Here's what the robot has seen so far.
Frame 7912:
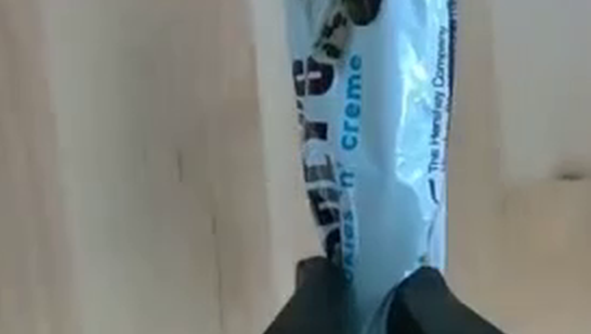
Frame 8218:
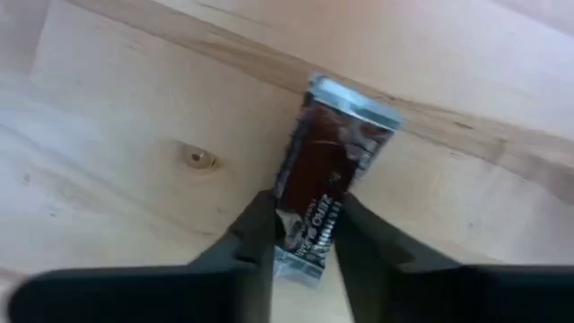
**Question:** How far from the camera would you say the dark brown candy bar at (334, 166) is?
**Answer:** 89 millimetres.

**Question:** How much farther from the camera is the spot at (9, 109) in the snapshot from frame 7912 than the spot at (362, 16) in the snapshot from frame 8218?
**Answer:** 42 millimetres.

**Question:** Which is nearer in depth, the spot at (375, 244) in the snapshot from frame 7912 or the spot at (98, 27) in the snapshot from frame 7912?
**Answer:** The spot at (375, 244) in the snapshot from frame 7912.

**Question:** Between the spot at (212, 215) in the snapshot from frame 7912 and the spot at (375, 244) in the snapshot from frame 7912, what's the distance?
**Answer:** 51 millimetres.

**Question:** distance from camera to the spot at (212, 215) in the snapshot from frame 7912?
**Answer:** 143 millimetres.

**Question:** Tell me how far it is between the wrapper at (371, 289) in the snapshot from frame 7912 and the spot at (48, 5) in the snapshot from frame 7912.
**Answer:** 89 millimetres.

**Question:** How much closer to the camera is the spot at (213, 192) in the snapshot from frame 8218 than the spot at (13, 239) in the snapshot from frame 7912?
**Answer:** 39 millimetres.

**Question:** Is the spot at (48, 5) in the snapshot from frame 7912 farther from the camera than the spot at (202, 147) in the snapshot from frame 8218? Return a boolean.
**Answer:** True

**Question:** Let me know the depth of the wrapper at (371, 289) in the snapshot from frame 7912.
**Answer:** 98 millimetres.

